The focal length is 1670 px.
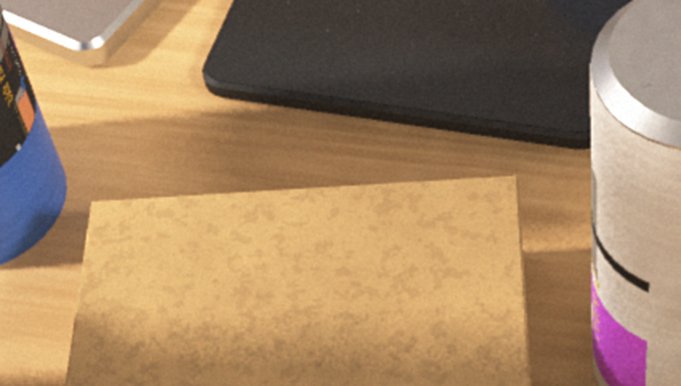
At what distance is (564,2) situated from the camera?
57.2 centimetres

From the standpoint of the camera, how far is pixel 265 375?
0.46m

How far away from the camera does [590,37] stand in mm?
561

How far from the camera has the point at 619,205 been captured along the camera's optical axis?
15.79 inches

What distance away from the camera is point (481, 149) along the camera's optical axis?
1.793 ft

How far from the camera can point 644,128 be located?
37.3 cm

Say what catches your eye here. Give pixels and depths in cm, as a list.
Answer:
- phone (414, 47): 56.8 cm

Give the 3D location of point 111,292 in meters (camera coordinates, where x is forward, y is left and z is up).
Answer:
(0.479, 0.066, -0.029)

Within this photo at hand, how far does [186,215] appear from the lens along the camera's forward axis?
0.49 metres

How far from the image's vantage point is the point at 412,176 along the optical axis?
0.54 meters

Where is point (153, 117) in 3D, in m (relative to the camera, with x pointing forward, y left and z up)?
(0.573, 0.064, 0.026)
